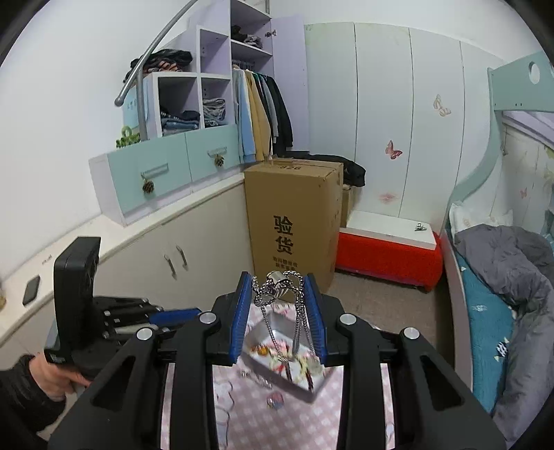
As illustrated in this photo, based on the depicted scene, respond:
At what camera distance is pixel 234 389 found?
0.269m

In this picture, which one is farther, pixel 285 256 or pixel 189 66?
pixel 285 256

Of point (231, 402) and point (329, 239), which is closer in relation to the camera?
point (231, 402)

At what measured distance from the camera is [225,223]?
104.8cm

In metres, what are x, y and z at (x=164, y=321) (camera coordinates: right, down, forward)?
(-0.117, 0.101, 0.187)

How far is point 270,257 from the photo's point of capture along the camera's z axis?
4.006 ft

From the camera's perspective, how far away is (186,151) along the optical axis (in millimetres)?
849

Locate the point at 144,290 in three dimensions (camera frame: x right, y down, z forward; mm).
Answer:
(-502, 247, 678)

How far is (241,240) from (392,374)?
3.797 feet

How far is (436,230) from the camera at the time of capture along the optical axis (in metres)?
1.301

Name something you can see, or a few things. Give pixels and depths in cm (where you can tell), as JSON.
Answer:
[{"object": "small pink charm", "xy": [275, 403], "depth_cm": 24.7}, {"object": "bunched silver chain necklace", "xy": [277, 289]}]

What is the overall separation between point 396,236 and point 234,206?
1002 mm

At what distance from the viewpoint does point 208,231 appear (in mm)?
954

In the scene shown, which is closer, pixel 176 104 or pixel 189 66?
pixel 189 66

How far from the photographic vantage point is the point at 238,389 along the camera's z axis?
26.9cm

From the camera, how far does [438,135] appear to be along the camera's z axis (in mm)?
1031

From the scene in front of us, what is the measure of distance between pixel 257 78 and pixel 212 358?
1.372m

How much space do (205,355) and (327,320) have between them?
5.0cm
